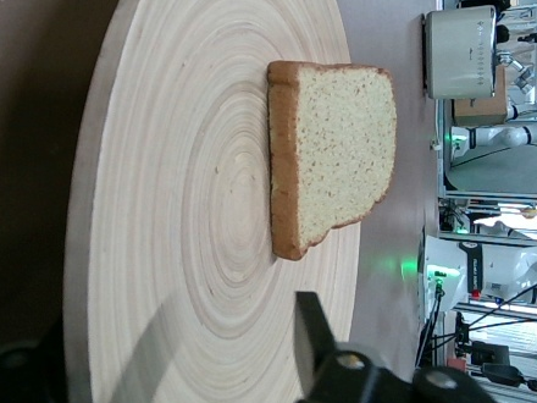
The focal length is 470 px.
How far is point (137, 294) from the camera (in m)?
0.149
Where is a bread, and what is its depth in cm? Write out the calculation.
Location: (331, 114)
Edge pixels: (332, 66), (332, 227)
Size in the image = 227 - 66 = 161 px
Real size ~ 10.2 cm
Depth = focal length * real size / size in the image = 470 * 10.2 / 161 = 29.8 cm
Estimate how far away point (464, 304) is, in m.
1.244
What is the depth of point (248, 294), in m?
0.252
